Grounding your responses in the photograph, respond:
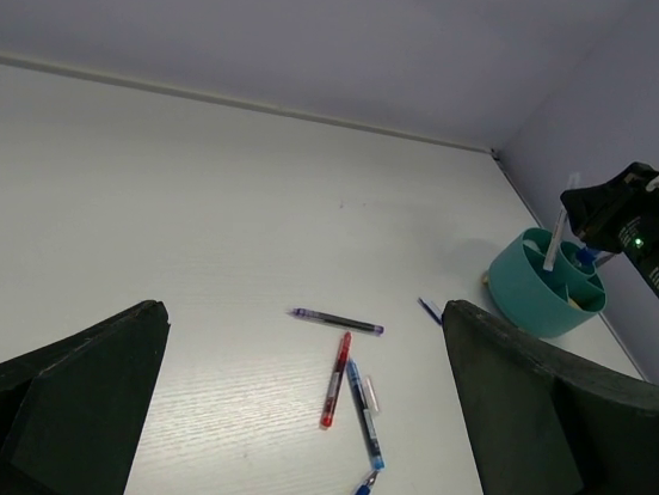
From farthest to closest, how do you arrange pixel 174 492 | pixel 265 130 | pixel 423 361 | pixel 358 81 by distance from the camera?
pixel 358 81, pixel 265 130, pixel 423 361, pixel 174 492

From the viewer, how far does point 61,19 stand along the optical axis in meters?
0.590

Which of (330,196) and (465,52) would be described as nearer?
(330,196)

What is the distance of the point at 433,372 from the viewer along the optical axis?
1.826ft

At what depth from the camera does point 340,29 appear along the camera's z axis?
71.7cm

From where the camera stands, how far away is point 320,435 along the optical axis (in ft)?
1.454

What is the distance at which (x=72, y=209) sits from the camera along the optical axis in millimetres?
479

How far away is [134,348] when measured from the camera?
0.124m

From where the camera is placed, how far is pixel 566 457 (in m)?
0.076

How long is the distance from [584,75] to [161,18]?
30.38 inches

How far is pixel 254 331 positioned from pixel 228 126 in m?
0.337

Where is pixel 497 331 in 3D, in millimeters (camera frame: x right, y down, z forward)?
(40, 20, 111)

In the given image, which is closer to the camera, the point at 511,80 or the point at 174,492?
the point at 174,492

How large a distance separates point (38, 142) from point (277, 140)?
31.8cm

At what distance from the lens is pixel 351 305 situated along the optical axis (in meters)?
0.566

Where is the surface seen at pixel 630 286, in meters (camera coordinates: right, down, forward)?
(0.529, 0.068, 0.819)

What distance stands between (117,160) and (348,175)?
336 mm

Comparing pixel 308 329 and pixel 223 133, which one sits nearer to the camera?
pixel 308 329

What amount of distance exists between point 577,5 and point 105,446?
96.4 centimetres

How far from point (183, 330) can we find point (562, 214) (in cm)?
48.7

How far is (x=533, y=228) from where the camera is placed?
2.254ft

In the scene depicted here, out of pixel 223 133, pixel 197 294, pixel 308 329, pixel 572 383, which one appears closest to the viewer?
pixel 572 383

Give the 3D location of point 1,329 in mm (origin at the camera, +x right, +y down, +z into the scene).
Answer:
(-272, 68, 378)
